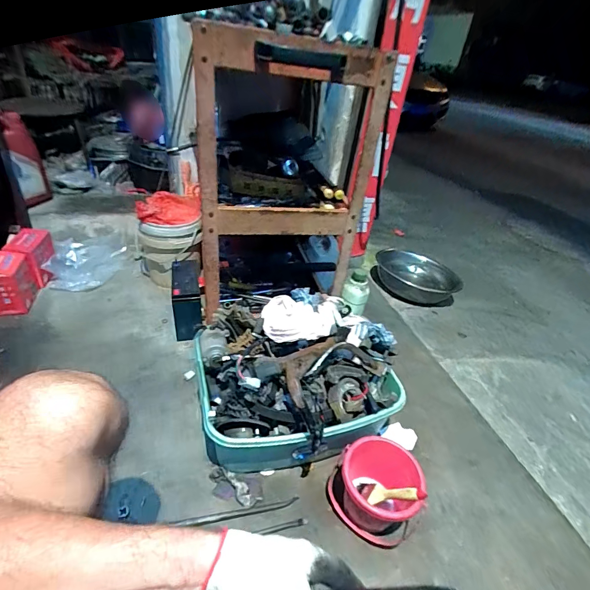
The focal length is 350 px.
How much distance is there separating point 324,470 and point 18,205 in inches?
55.96

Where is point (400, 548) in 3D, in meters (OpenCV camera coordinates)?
(0.205, 0.493, 0.685)

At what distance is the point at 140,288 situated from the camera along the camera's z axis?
128.3 centimetres

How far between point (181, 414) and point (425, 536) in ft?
1.963

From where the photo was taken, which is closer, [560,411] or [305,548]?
[305,548]

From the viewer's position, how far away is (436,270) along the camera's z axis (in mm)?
1601

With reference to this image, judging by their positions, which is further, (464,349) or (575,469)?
(464,349)

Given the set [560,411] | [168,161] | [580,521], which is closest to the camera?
[580,521]

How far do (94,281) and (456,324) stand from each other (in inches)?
53.34

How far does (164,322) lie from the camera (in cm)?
115.9

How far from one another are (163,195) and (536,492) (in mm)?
1331

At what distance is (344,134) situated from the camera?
122.1 centimetres

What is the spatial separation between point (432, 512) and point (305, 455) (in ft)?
0.962

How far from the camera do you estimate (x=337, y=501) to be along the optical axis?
736 millimetres

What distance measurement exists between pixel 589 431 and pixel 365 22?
4.715ft

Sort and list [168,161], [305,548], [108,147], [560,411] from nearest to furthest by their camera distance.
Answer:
1. [305,548]
2. [560,411]
3. [168,161]
4. [108,147]

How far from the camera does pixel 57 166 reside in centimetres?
190.7

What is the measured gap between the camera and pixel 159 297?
1223 mm

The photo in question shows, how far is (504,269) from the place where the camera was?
2.364 m

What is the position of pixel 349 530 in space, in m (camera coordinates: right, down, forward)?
(0.110, 0.470, 0.703)

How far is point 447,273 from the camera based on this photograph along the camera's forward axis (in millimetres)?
1588

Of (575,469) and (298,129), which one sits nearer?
(575,469)

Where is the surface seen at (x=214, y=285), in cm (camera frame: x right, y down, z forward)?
(-19.8, -2.4, 86.4)
